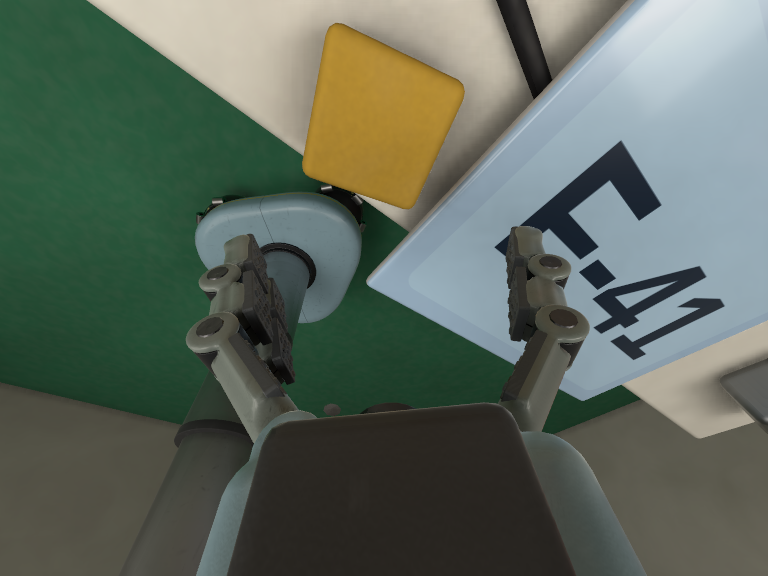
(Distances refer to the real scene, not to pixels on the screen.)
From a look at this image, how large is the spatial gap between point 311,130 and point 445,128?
0.290 ft

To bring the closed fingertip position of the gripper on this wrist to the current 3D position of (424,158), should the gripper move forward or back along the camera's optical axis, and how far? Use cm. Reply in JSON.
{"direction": "forward", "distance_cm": 5.7}

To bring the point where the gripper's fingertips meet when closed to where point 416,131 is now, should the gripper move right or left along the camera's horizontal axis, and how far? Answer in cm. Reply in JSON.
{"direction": "right", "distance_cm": 2.0}

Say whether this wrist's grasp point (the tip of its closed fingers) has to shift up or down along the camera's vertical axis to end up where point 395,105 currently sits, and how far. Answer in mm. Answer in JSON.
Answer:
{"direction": "up", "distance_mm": 99}

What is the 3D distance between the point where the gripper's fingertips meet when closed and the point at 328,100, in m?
0.111

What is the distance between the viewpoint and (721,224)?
0.289 m

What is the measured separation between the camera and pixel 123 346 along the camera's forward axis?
1526 mm

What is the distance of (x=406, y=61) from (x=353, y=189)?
8.3 centimetres

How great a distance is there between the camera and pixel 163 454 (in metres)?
1.946

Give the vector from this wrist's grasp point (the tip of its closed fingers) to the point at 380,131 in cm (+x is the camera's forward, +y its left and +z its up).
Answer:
(4.5, 0.4, 8.7)

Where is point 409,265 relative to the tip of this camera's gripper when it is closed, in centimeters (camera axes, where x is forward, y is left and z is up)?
(15.4, -2.5, 0.8)

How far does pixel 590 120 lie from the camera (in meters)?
0.218

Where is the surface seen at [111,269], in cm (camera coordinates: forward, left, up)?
(120.8, 113.9, 7.7)

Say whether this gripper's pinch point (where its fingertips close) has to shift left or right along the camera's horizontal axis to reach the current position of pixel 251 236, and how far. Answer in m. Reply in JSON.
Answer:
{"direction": "left", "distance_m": 0.062}

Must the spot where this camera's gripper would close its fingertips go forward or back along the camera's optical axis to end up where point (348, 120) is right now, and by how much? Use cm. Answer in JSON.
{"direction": "forward", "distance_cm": 4.0}

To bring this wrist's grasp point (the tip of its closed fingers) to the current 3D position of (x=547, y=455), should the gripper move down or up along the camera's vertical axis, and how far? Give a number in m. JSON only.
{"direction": "down", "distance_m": 0.044}

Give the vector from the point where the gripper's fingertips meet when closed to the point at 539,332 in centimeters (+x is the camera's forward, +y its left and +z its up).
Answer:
(-5.7, -4.6, -2.9)

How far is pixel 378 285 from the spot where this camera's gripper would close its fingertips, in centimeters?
17.0

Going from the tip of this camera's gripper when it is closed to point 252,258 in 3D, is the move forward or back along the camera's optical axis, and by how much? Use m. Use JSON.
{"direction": "back", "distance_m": 0.028}

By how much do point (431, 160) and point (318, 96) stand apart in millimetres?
83
